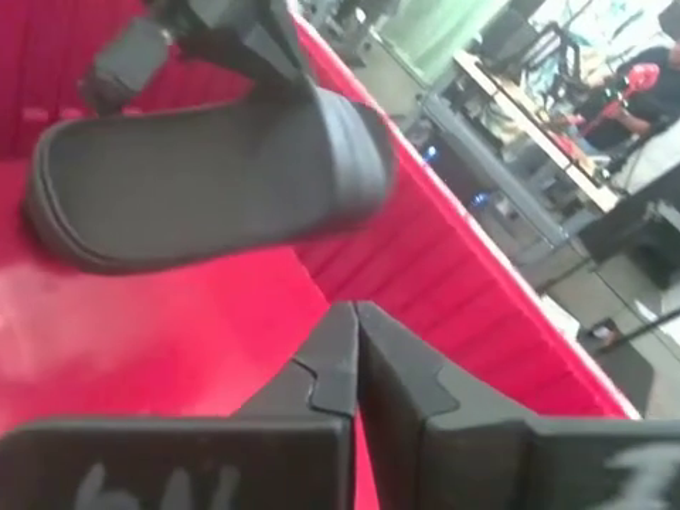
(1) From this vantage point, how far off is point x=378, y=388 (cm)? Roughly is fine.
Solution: 8 cm.
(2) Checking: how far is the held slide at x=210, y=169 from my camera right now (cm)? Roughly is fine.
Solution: 27 cm.
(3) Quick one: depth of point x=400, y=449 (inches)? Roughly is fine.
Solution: 3 in.
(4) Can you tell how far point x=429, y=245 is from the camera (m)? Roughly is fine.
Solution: 0.47 m.
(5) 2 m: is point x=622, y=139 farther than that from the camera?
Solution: Yes.
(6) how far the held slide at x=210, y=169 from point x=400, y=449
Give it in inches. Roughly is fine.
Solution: 9 in.
